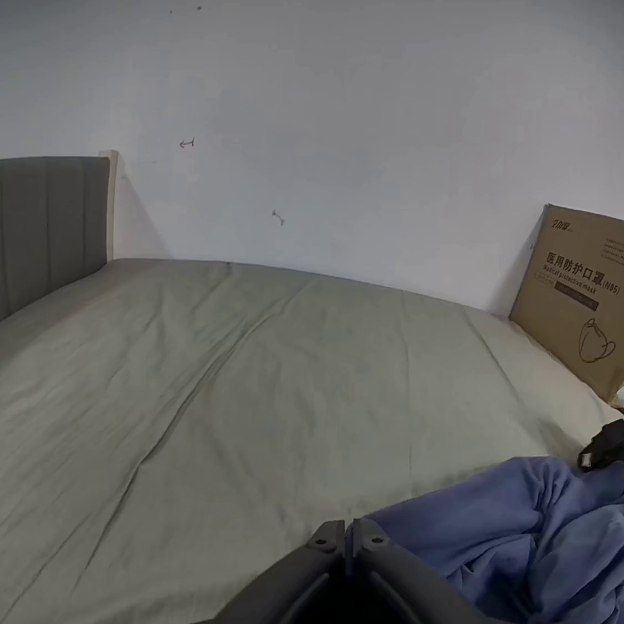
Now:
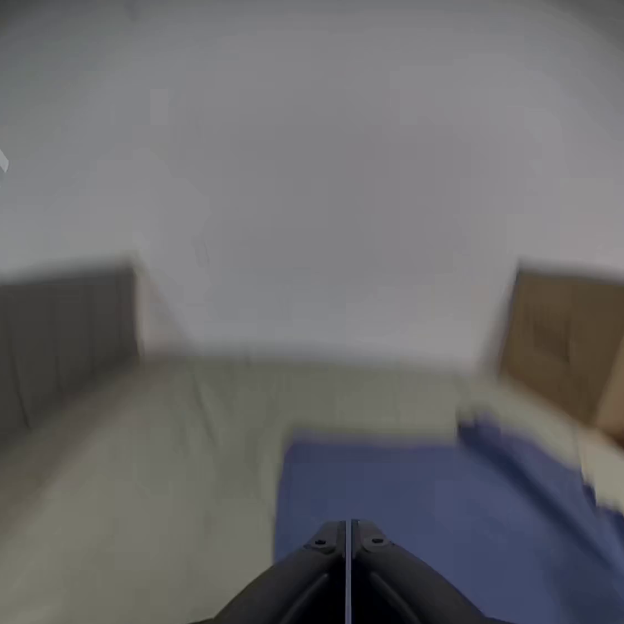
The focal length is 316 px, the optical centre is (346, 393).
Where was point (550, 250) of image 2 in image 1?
[581, 204]
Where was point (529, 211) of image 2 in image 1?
[565, 157]
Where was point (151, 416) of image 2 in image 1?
[95, 322]
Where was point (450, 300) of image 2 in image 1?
[468, 232]
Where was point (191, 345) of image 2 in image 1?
[165, 253]
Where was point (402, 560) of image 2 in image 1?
on the gripper
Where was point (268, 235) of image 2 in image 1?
[267, 133]
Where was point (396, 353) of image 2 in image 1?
[399, 282]
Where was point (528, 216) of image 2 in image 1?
[564, 163]
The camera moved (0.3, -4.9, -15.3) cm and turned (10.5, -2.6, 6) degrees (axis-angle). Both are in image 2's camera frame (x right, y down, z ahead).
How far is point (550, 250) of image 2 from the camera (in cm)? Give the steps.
Match in image 1: (581, 204)
Lens distortion: too large to triangulate
Depth: about 114.5 cm
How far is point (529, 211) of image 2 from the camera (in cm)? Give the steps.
Match in image 1: (565, 157)
Lens distortion: too large to triangulate
Depth: about 107.2 cm
